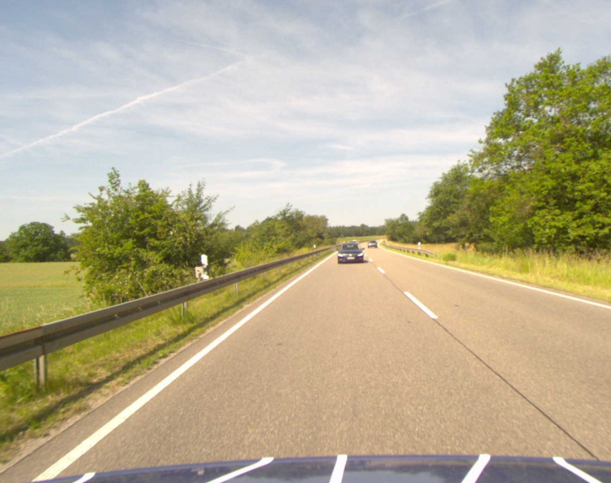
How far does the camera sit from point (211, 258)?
1945cm

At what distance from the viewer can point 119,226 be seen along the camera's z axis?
17.4 meters

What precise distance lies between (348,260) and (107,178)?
16293 millimetres

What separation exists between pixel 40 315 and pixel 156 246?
13.4m

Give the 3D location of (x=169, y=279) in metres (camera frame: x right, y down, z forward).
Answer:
(-5.51, 1.58, 17.98)

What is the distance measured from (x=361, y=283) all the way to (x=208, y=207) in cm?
846

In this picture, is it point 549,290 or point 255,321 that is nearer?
point 255,321

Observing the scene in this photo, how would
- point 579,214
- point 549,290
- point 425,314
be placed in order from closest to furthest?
point 425,314, point 549,290, point 579,214

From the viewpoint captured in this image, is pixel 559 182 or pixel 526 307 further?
pixel 559 182

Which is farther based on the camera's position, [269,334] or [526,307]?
[526,307]

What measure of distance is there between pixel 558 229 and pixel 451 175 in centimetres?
1870

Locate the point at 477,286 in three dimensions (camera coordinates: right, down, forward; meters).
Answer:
(5.96, 1.55, 13.97)

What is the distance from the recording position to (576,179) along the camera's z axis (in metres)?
24.4

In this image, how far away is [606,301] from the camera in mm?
9428

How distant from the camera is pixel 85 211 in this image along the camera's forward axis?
17.9m

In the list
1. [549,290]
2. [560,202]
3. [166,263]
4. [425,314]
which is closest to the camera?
[425,314]

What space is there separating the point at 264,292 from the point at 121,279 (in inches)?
280

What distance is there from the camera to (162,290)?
57.5 ft

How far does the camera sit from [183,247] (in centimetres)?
1763

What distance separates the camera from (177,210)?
18.8 meters

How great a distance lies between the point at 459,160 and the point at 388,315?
35.4 metres

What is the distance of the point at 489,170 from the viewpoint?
2800cm

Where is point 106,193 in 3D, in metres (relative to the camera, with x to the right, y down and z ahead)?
(-8.35, -2.00, 18.82)
